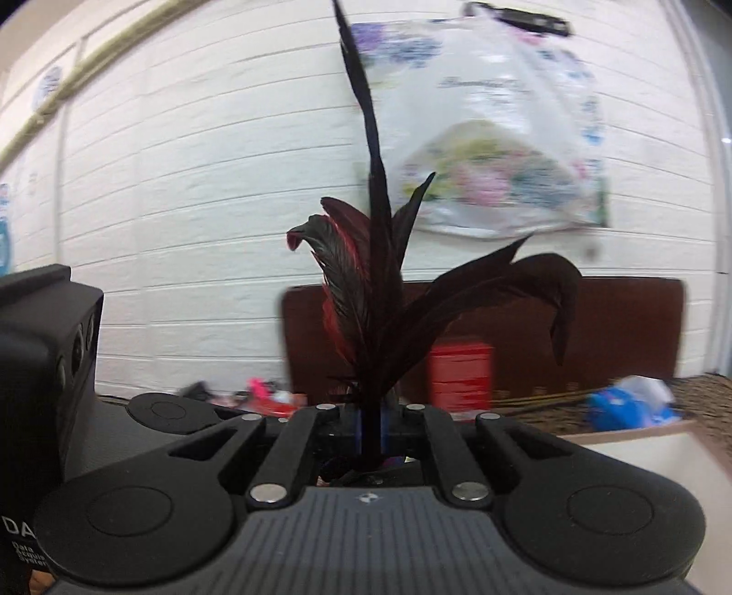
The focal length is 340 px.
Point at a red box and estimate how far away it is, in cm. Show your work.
Pixel: (458, 366)
Edges: (429, 379), (491, 379)
Size in the image = 491 - 429 = 62 px
Actual size: about 8.9 cm
Depth = focal length * actual size / size in the image = 340 * 8.9 / 62 = 48.8 cm
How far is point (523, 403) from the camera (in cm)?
49.3
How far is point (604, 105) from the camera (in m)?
0.403
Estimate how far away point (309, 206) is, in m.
0.482
